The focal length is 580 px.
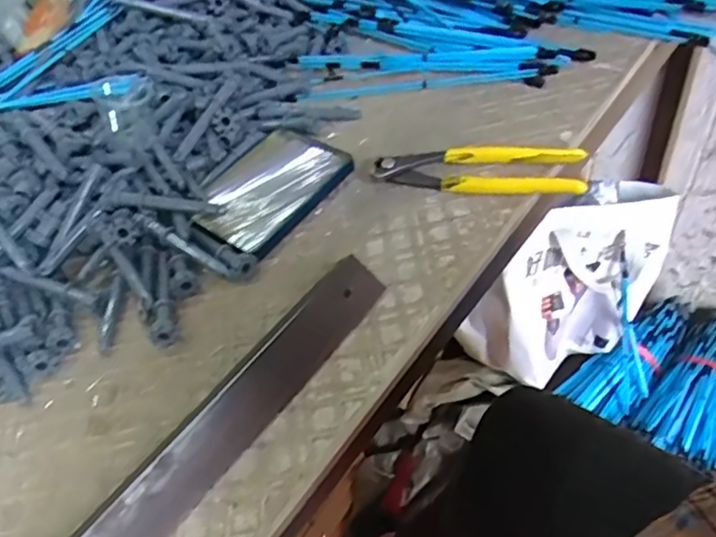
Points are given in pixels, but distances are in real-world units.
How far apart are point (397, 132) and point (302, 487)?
12.35 inches

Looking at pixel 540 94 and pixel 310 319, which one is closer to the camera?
pixel 310 319

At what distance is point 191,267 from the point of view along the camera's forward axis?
452mm

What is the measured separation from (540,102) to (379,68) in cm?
15.7

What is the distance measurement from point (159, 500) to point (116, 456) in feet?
0.19

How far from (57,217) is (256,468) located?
27.5cm

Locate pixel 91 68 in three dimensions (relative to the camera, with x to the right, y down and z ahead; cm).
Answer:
(-25.9, -19.4, 57.4)

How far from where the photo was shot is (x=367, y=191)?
19.05 inches

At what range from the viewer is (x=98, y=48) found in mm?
577

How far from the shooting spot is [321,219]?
472 millimetres

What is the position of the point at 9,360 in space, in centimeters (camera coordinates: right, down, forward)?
(-25.3, 6.6, 42.8)

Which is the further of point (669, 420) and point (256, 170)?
point (669, 420)

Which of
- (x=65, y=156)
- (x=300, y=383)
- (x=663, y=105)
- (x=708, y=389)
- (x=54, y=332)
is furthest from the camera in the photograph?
(x=708, y=389)

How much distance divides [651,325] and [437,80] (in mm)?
642

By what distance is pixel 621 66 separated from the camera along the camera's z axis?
50.8 cm

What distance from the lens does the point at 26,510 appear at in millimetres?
363

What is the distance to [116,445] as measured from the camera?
38.1cm

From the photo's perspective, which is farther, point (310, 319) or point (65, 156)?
point (65, 156)

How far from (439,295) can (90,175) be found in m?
0.30

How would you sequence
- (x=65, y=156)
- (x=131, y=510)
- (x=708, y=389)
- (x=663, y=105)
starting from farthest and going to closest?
1. (x=708, y=389)
2. (x=663, y=105)
3. (x=65, y=156)
4. (x=131, y=510)

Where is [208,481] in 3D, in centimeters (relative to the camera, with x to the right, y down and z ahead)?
(-8.9, 12.7, 35.0)

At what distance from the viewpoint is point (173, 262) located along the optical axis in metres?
0.46

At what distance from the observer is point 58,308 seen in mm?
451
